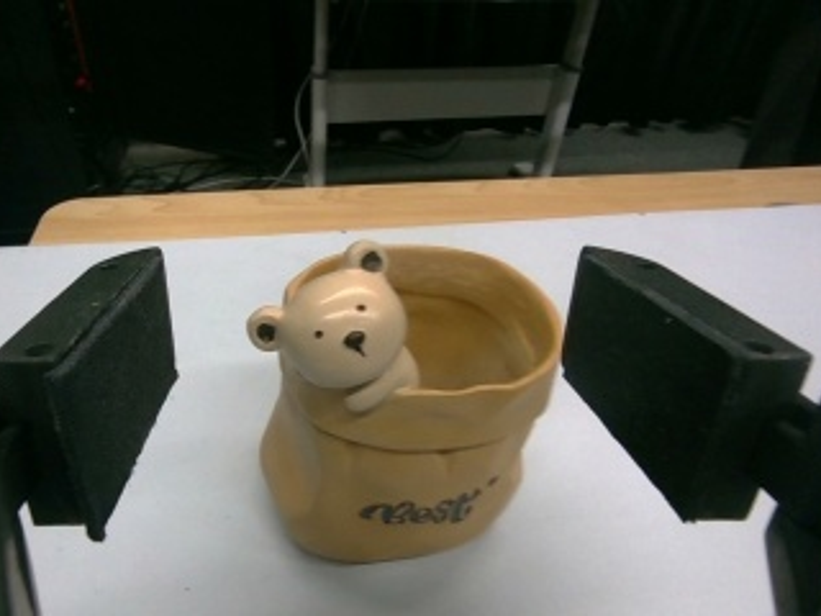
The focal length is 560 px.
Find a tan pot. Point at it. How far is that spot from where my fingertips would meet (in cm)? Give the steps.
Where the fingertips would meet: pixel (380, 318), depth ≈ 11.2 cm
Tan pot: pixel (393, 481), depth ≈ 15.0 cm
Ahead = object depth − fingertip depth = 15.0 − 11.2 = 3.8 cm
Right of the fingertips ≈ 0.7 cm
Down from the fingertips ≈ 4.4 cm
Straight-line distance = √(ahead² + right² + down²) = √(3.8² + 0.7² + 4.4²) = 5.9 cm
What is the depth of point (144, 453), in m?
0.21
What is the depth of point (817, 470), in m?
0.07
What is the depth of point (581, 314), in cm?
11.4
